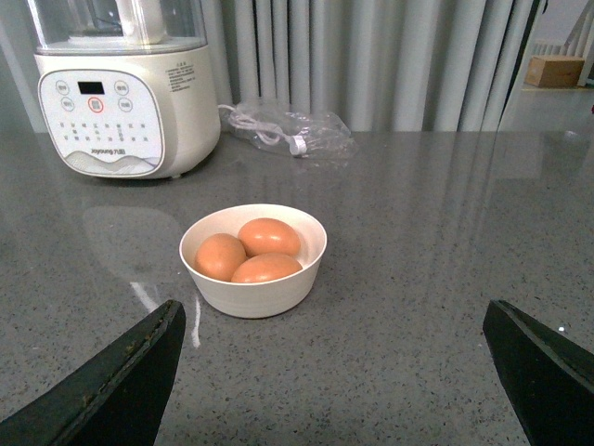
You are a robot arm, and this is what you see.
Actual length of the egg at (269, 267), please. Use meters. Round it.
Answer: 0.05 meters.
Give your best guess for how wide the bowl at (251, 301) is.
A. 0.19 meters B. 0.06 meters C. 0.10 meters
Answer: C. 0.10 meters
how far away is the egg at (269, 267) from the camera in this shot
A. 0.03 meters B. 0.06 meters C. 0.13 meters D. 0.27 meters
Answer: D. 0.27 meters
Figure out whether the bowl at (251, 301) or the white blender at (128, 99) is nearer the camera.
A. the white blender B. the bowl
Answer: B. the bowl
